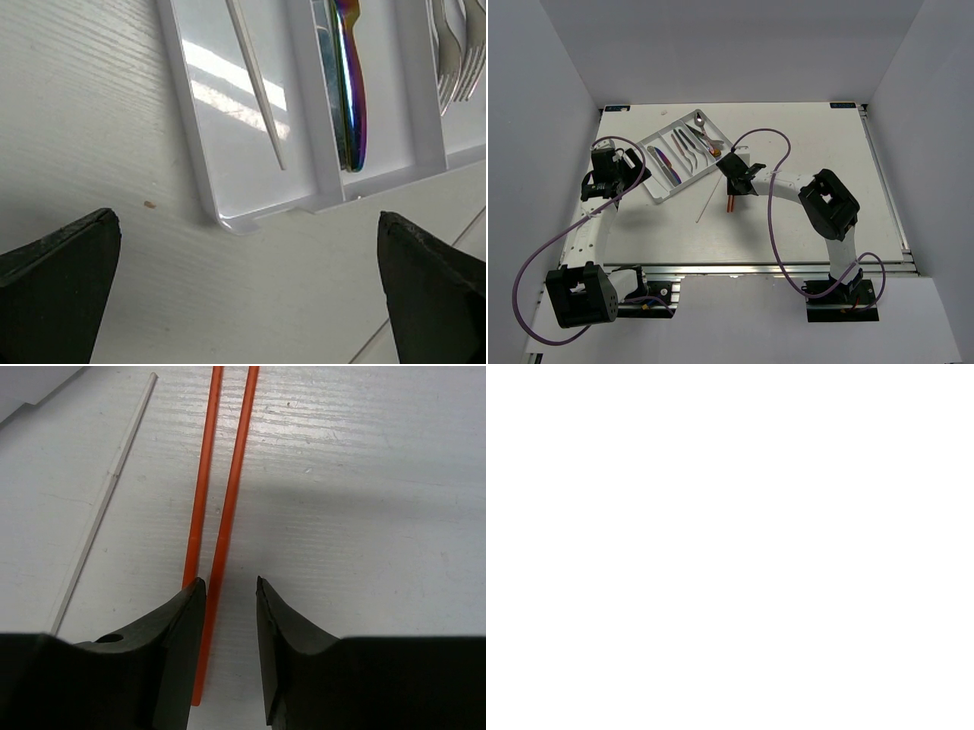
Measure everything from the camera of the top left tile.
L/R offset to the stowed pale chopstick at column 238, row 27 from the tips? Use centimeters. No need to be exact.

1cm to the left

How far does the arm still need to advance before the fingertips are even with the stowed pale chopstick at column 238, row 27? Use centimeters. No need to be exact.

Approximately 16cm

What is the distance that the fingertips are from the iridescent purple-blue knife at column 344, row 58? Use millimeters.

Approximately 185mm

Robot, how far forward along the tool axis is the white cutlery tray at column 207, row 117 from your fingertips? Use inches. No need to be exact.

Approximately 5in

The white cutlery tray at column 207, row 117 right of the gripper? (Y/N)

N

